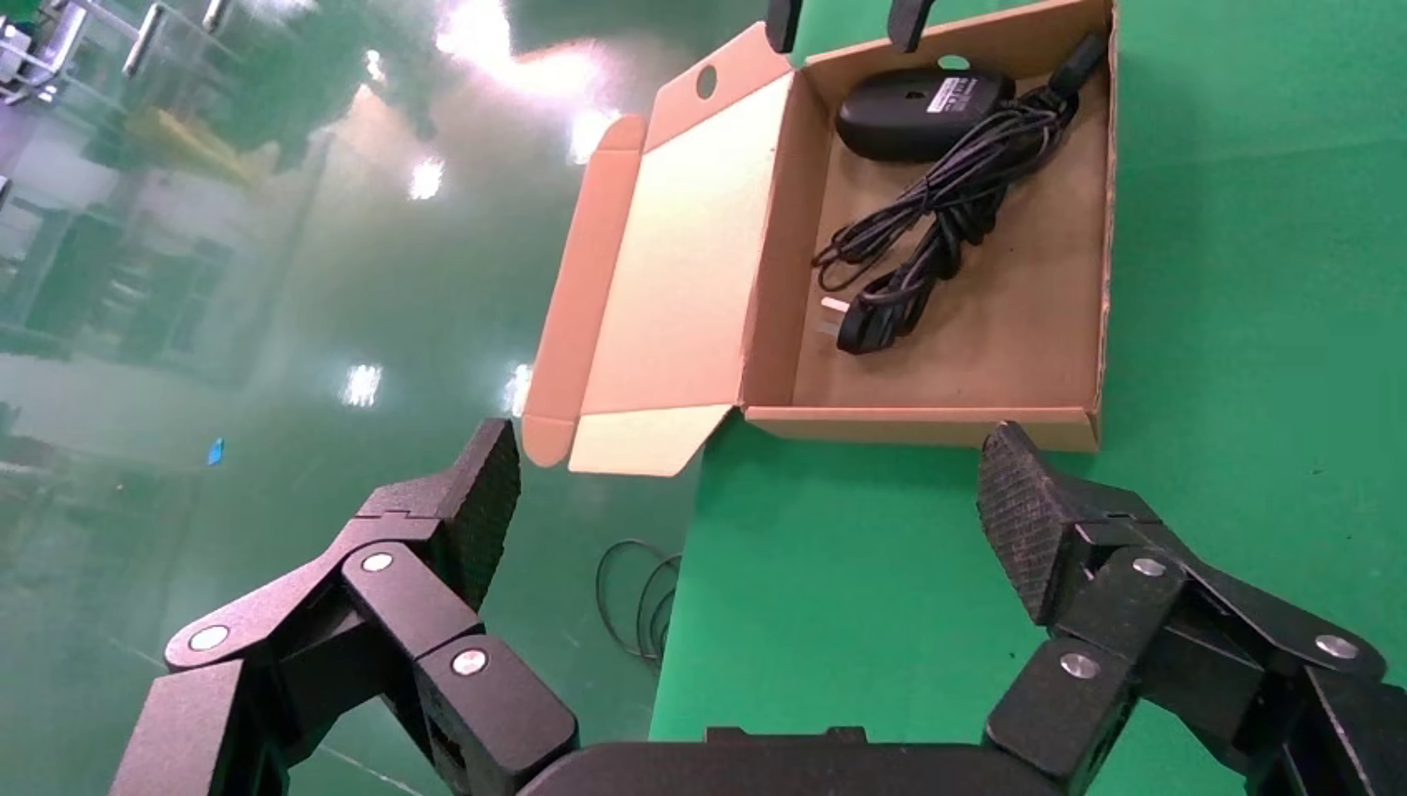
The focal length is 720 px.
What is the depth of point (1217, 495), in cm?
32.6
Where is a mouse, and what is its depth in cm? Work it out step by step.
Position in the image: (920, 113)
Edge pixels: (922, 162), (926, 67)
Size in pixels = √((926 - 922)² + (162 - 67)²) = 95 px
Actual size ≈ 5.7 cm
Depth = focal length · actual size / size in pixels = 720 · 5.7 / 95 = 43.2 cm
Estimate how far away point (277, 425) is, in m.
1.966
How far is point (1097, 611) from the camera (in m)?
0.096
